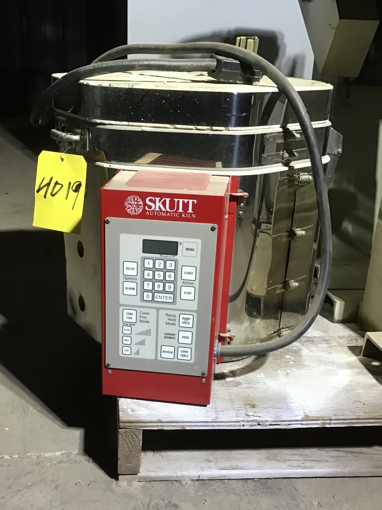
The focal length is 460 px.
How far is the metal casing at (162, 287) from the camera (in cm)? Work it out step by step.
Endpoints: (170, 171), (152, 399)
Real size ~ 37.9 cm
Size in pixels = sqrt((170 - 152)**2 + (399 - 171)**2) = 229 px
Depth = focal length * real size / size in pixels = 460 * 37.9 / 229 = 76.1 cm
